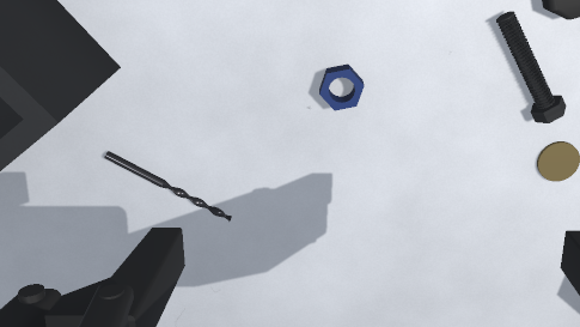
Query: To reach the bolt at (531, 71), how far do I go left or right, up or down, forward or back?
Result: Roughly 7.0 cm right, 2.2 cm up and 10.8 cm forward.
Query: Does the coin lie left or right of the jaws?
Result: right
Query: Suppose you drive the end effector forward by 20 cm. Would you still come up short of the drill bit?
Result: no
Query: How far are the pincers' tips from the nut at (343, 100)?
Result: roughly 11.0 cm
